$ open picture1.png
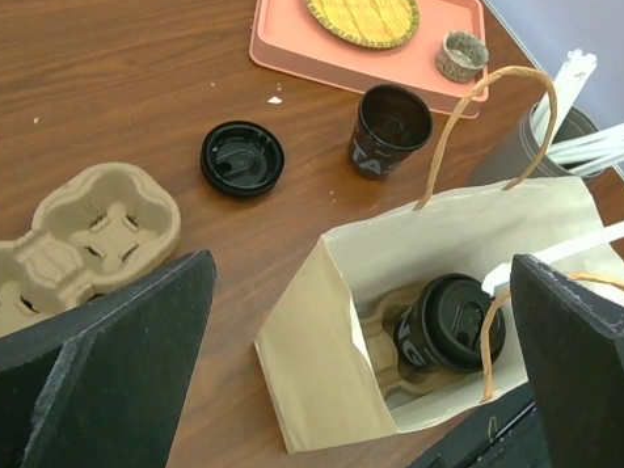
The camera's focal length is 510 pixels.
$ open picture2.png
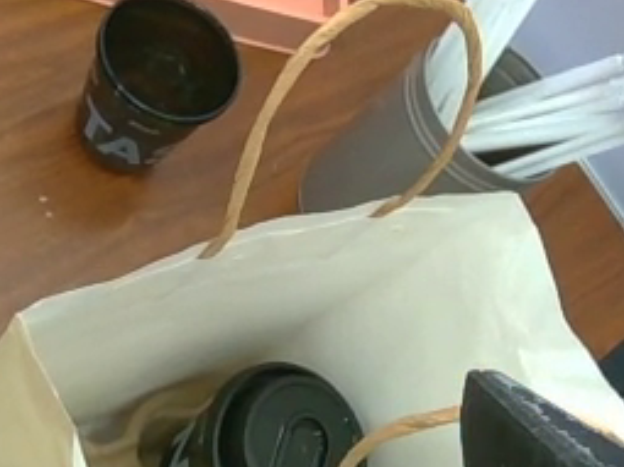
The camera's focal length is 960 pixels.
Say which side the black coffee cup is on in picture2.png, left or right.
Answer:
left
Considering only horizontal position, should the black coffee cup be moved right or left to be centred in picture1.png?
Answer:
left
